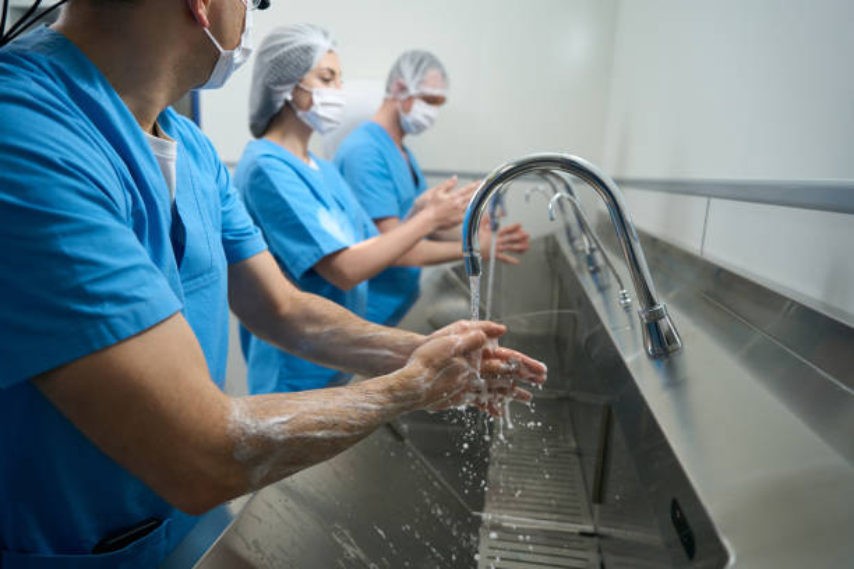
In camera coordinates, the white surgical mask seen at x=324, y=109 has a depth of 5 feet.
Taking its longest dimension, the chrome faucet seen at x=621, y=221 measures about 1 foot.
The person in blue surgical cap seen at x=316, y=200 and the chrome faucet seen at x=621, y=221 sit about 3 feet from each other.
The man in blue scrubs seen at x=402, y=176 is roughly 2 feet across.
